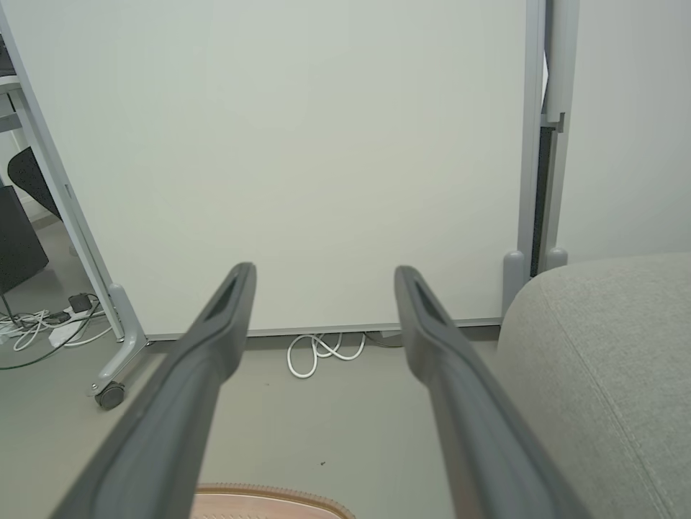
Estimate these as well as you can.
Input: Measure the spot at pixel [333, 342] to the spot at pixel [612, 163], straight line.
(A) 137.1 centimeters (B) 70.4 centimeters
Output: (B) 70.4 centimeters
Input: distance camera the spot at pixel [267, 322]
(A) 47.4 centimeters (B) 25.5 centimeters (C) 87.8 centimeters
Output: (C) 87.8 centimeters
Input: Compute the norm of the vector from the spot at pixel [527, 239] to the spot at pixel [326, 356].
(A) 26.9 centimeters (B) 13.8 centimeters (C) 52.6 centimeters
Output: (C) 52.6 centimeters
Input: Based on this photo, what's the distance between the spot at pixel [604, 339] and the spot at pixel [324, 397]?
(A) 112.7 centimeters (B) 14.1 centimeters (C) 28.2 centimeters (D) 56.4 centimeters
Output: (D) 56.4 centimeters
